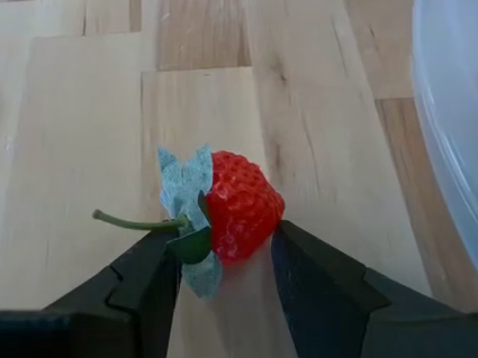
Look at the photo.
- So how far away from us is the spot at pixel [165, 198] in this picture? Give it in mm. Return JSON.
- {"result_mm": 110}
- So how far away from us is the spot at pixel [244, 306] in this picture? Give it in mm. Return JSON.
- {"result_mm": 109}
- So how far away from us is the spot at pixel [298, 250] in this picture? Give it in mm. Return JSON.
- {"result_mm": 87}
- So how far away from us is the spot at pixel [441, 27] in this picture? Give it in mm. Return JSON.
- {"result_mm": 99}
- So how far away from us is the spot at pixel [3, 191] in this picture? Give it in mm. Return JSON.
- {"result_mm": 116}
